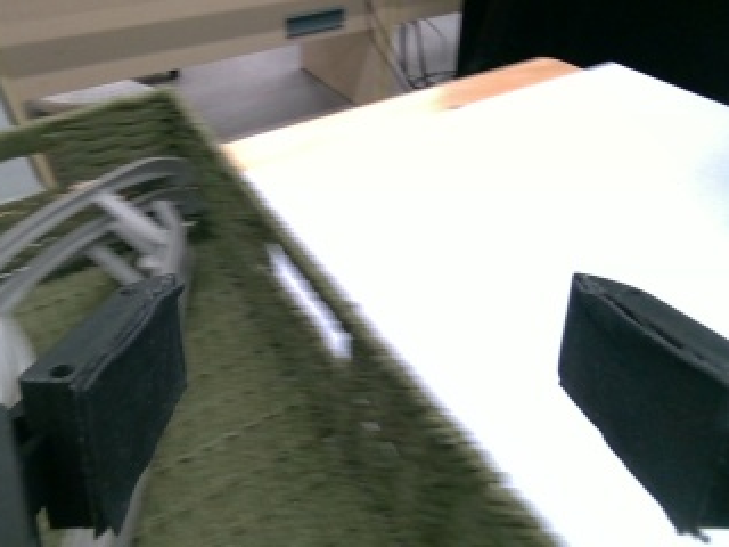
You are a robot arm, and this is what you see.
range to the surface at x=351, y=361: 19 centimetres
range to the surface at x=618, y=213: 44 centimetres
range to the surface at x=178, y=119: 31 centimetres
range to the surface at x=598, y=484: 26 centimetres
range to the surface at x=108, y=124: 30 centimetres
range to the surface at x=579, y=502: 25 centimetres
